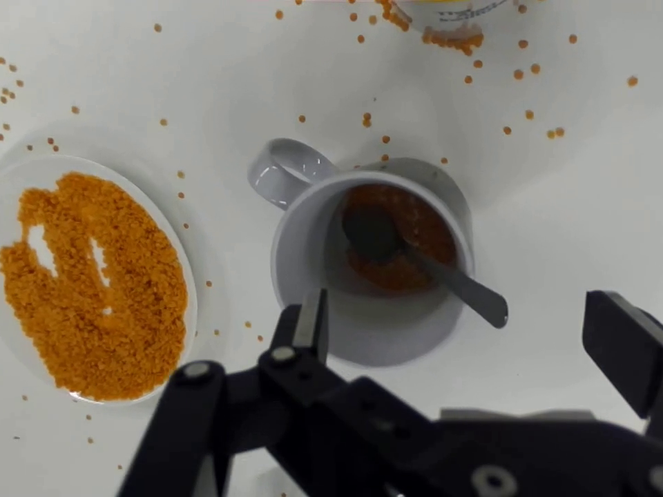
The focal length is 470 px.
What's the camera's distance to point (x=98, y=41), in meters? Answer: About 0.320 m
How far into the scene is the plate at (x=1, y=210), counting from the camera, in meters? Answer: About 0.366 m
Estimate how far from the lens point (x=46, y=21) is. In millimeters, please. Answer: About 327 mm
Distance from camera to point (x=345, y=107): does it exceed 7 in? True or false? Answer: True
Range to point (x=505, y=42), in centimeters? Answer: About 25.1 cm
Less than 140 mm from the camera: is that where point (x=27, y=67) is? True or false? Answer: False
